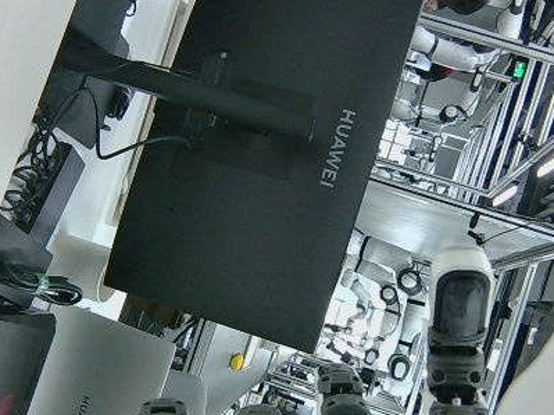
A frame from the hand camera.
How far are pixel (207, 243) and pixel (340, 236) from each other, in inches?
Answer: Somewhere around 7.1 inches.
What's nearer the camera in this picture, pixel (86, 181) or pixel (365, 35)?
Answer: pixel (365, 35)
need distance pixel (274, 11) to pixel (93, 376)
Report lengths in inches.
Answer: approx 23.1 inches
How much distance separates the camera from pixel (7, 401), in inches?
Answer: I'd say 33.3 inches.
From where this photo was taken, how far away is pixel (93, 376), in inches?
Answer: Roughly 37.2 inches.
